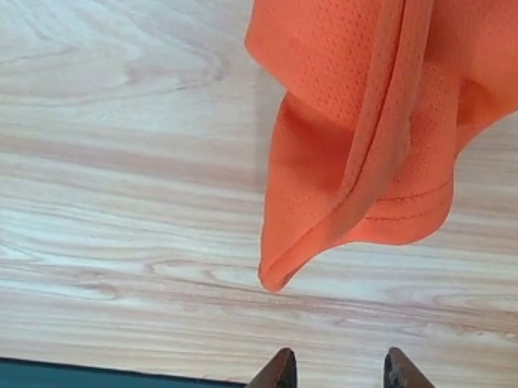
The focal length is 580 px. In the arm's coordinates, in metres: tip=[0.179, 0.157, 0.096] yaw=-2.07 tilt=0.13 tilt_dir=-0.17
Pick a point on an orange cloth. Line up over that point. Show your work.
Orange cloth: pixel (403, 36)
Going straight down, the gripper lands at: (352, 183)
Offset right in the picture ≈ 0.011 m
Offset up in the picture ≈ 0.076 m
Picture right, in the arm's axes = (cos(yaw), sin(yaw)) = (cos(-2.07), sin(-2.07)) = (-0.479, -0.878)
Picture up, in the arm's axes = (-sin(yaw), cos(yaw)) = (0.878, -0.479)
Move = offset right × picture right + offset up × picture up = 0.011 × (-0.479, -0.878) + 0.076 × (0.878, -0.479) = (0.061, -0.046) m
Target = tip + move = (0.179, 0.157) + (0.061, -0.046) = (0.240, 0.111) m
Distance to move = √(0.061² + (-0.046)²) = 0.076 m
Already lined up (within 0.02 m)? 0.076 ≥ 0.02, so no
